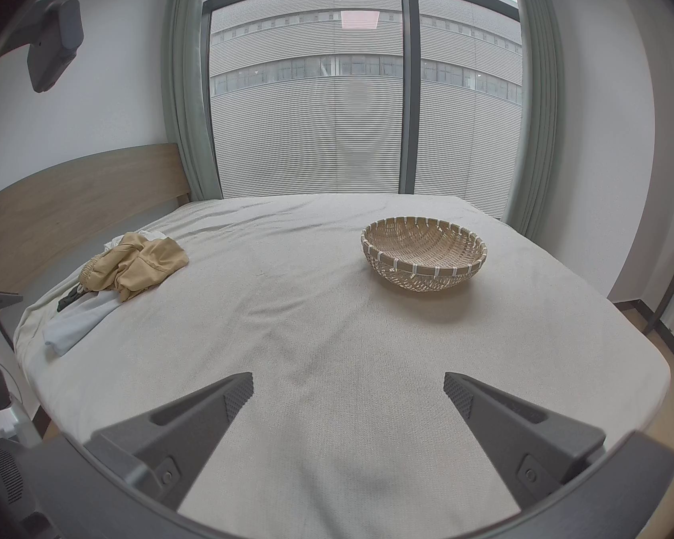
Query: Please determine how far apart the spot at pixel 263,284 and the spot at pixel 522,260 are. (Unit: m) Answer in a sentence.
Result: The distance of the spot at pixel 263,284 from the spot at pixel 522,260 is about 0.701 m.
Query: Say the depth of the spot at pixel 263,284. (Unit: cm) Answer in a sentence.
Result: The camera is separated from the spot at pixel 263,284 by 43.6 cm.
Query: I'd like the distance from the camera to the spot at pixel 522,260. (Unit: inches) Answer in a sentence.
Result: The depth of the spot at pixel 522,260 is 18.6 in.
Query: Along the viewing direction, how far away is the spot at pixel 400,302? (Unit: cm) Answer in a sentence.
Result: From the lens, the spot at pixel 400,302 is about 36.1 cm away.
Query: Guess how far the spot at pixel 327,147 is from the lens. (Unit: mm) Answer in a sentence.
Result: The depth of the spot at pixel 327,147 is 1314 mm.
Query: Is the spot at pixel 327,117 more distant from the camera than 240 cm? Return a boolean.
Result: false
